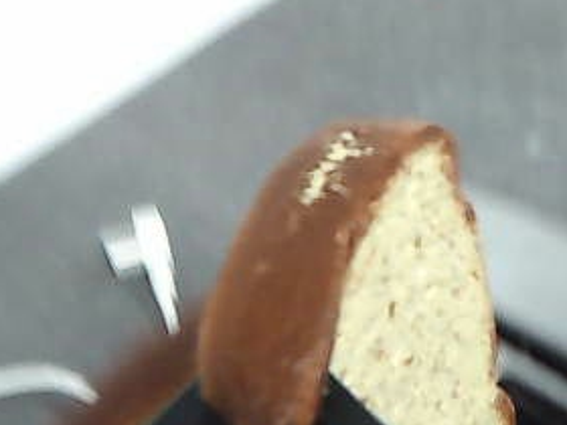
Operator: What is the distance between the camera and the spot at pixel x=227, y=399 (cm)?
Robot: Depth: 10.7 cm.
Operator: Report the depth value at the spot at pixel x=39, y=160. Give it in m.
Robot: The depth is 0.646 m.
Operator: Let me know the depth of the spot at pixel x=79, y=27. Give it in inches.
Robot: That's 25.3 in.
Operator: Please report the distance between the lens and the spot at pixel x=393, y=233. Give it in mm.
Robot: The spot at pixel x=393, y=233 sits about 141 mm away.
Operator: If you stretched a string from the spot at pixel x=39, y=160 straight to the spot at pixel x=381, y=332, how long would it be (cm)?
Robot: About 54.1 cm.
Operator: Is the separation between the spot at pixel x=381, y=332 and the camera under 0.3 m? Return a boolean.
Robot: true
